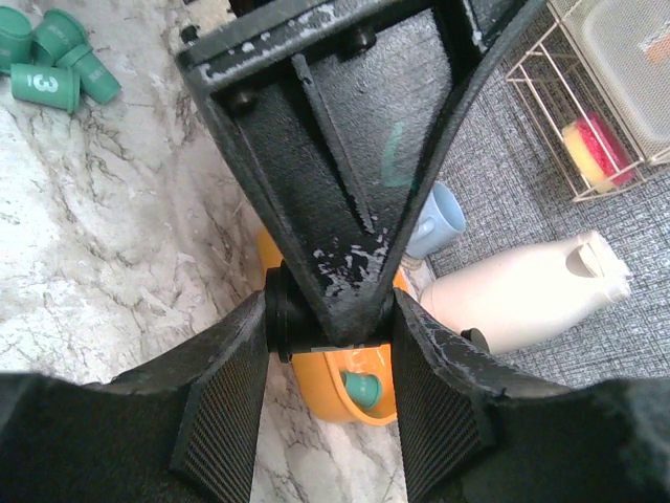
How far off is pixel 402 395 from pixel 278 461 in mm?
278

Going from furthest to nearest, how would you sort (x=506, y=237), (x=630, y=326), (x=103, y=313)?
(x=506, y=237) > (x=630, y=326) > (x=103, y=313)

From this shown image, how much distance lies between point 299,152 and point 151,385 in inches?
2.40

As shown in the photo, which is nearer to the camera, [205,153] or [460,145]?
[205,153]

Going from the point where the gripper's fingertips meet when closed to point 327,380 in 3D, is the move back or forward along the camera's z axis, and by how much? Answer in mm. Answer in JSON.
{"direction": "forward", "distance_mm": 207}

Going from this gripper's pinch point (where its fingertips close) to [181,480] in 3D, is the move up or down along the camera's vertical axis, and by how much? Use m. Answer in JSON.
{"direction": "down", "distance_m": 0.020}

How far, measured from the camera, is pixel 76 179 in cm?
32.3

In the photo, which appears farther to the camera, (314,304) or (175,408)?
(314,304)

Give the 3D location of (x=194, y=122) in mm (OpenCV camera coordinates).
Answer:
(-155, -143, 444)

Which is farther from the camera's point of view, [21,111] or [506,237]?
[506,237]

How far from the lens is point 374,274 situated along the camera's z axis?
0.378 ft

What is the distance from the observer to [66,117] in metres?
0.338

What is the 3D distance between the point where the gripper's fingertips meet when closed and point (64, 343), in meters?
0.219

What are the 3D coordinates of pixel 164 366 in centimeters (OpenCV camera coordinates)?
(-3.5, 2.3, 8.4)

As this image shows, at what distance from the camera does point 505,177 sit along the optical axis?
2.251 ft

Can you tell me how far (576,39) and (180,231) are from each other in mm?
485

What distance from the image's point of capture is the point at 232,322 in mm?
111

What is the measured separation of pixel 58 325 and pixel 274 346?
21.7 centimetres

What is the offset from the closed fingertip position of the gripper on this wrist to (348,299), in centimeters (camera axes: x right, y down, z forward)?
(0.9, -0.5, -3.2)

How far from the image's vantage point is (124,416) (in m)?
0.048

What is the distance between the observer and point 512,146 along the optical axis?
67.7cm

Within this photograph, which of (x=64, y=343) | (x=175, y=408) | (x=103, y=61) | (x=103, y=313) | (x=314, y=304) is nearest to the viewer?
(x=175, y=408)

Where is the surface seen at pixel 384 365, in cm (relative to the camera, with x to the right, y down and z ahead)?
(5.6, 13.2, 48.8)

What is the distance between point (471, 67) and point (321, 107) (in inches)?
1.39

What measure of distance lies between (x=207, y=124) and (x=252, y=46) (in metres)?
0.019

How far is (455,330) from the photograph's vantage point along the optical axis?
0.570m

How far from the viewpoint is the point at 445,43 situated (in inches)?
3.70
